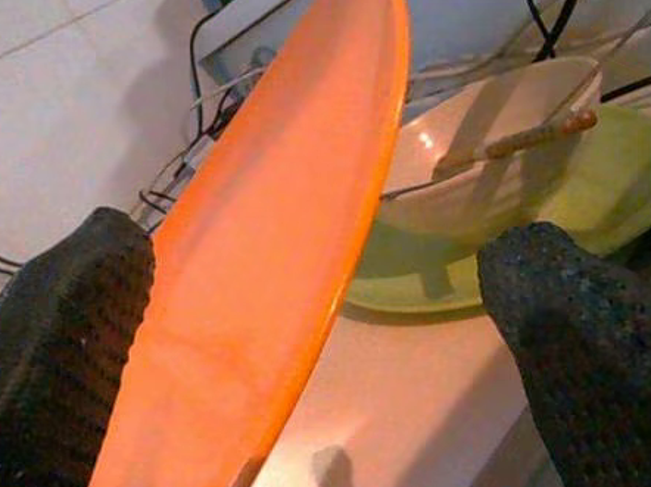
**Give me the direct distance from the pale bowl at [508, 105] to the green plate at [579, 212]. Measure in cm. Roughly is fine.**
Close to 9cm.

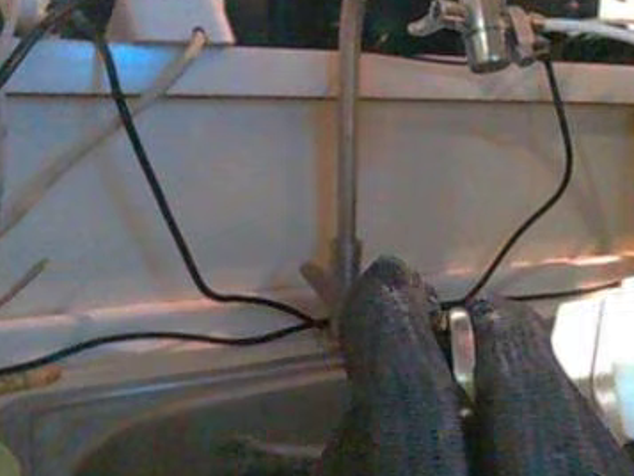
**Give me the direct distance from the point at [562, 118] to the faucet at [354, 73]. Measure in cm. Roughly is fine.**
Close to 23cm.

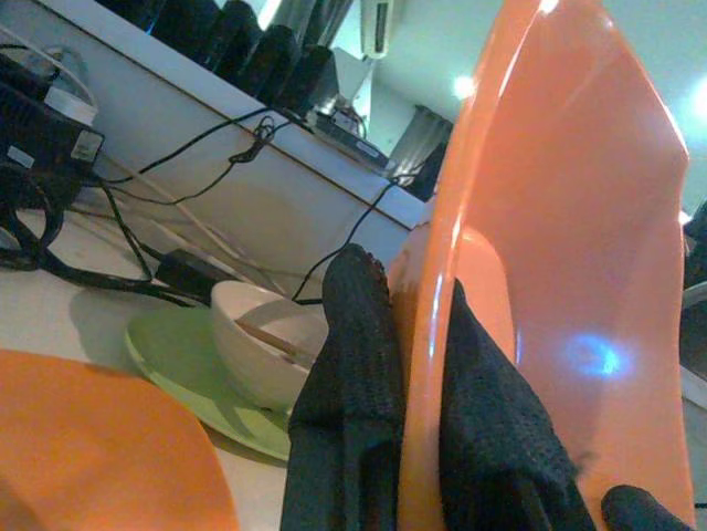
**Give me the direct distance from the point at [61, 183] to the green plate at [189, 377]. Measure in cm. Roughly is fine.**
Close to 29cm.

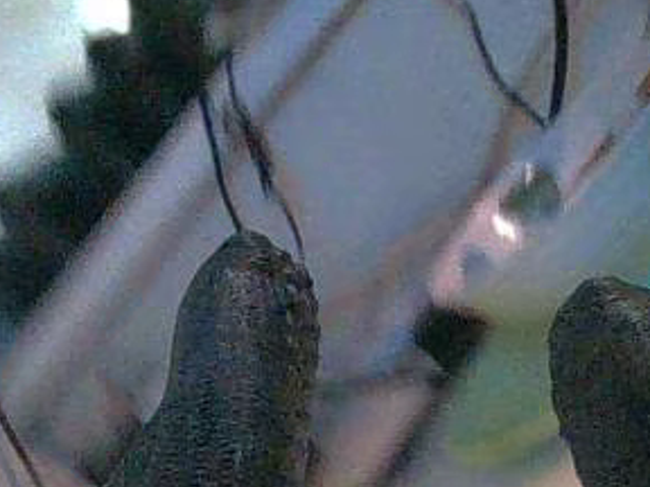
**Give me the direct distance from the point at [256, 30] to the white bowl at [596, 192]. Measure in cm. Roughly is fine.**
Close to 30cm.

